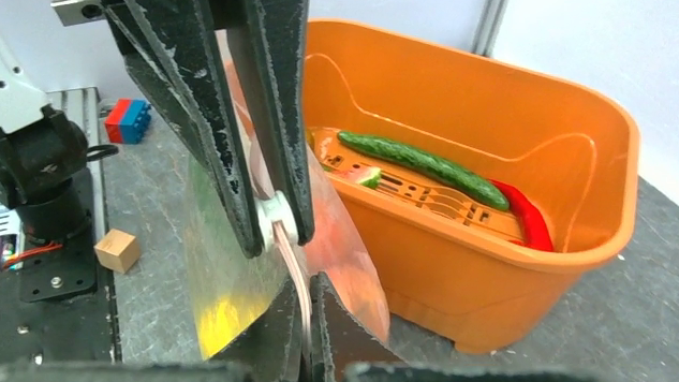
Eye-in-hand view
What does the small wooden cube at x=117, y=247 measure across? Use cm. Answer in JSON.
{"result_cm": 4.0}
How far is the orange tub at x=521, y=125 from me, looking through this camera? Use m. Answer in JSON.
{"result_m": 0.518}
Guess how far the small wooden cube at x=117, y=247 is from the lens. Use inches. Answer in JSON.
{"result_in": 18.4}
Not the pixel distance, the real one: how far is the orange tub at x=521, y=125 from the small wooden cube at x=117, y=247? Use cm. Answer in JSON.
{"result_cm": 45.5}
